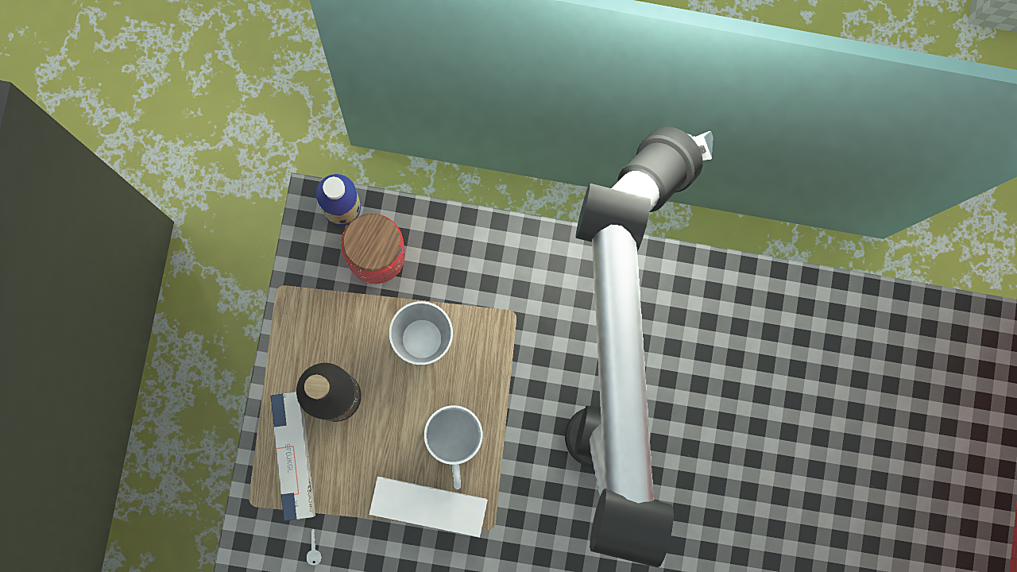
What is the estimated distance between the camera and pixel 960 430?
6.178ft

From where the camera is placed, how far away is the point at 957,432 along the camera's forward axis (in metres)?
1.88

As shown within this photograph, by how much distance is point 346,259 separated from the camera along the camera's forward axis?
175.4 centimetres

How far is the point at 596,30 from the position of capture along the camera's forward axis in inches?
69.13

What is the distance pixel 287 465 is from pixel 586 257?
0.55 m

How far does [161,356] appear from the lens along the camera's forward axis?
2626 millimetres

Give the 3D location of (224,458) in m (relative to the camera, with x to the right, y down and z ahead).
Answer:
(-0.606, 0.369, 2.605)

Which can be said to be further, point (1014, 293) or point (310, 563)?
point (1014, 293)

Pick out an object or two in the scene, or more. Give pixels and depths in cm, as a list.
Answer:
- cup [420, 333]: 185.0 cm
- key [314, 552]: 180.0 cm

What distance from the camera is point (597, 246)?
4.755 feet

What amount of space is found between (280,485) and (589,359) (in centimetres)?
49.6

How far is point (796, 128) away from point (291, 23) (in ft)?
4.04

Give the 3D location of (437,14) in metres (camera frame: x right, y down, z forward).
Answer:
(-0.105, -0.400, 1.800)

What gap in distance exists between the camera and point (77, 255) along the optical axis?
2048mm

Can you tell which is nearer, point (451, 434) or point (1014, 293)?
point (451, 434)

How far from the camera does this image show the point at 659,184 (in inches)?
59.19

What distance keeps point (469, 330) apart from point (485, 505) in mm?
265
